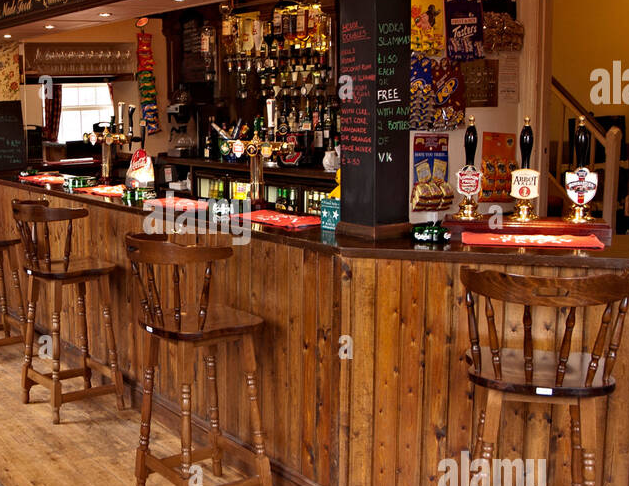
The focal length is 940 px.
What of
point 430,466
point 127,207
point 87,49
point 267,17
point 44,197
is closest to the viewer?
point 430,466

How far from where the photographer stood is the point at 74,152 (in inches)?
444

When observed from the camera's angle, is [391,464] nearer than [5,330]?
Yes

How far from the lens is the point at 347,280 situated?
375 centimetres

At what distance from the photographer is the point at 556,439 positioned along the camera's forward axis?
3.68m

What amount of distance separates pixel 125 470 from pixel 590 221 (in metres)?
2.39

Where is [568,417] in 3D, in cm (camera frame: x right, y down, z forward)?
(90, 63, 348)

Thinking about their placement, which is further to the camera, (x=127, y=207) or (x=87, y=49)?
(x=87, y=49)

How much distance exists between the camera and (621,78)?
927 cm

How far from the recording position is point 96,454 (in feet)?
15.2

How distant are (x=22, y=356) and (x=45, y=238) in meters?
0.95

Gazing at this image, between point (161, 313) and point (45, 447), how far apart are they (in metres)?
1.33

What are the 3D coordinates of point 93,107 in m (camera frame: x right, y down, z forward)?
(-2.91, -1.79, 12.12)

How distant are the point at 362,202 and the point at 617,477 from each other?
144cm

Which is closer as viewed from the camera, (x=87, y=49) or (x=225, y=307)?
(x=225, y=307)

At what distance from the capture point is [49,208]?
5133 mm

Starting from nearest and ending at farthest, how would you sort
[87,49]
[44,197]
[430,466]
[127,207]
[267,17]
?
1. [430,466]
2. [127,207]
3. [44,197]
4. [267,17]
5. [87,49]

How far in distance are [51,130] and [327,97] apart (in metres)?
4.95

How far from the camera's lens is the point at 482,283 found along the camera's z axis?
3.18 meters

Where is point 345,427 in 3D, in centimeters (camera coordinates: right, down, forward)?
(12, 75, 383)

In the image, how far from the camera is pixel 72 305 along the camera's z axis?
5973 mm

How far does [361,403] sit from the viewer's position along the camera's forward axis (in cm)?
382

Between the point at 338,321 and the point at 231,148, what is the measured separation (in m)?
1.59
